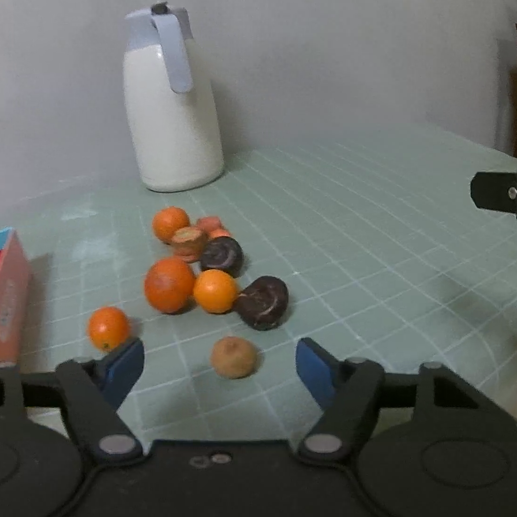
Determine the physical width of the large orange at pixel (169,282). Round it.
approx. 4 cm
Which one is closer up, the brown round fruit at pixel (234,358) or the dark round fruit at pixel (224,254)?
the brown round fruit
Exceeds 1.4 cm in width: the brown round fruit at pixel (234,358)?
yes
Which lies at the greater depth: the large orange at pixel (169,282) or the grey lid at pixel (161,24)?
the grey lid
